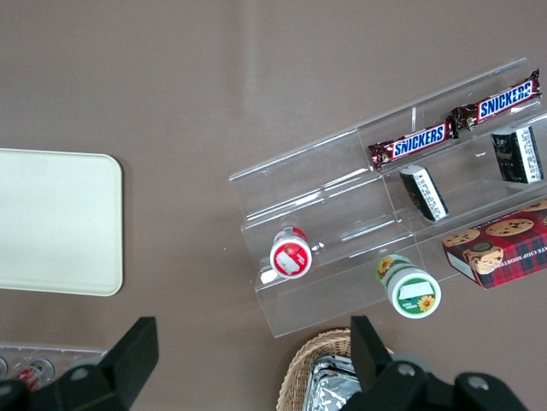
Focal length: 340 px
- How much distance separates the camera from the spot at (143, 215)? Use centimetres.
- 59.9 cm
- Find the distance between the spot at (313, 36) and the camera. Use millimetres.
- 543 mm
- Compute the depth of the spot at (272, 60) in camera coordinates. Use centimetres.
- 55.2 cm
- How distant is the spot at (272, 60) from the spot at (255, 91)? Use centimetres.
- 5.6 cm
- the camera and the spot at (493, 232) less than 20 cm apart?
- no
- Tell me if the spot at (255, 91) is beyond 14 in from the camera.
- yes
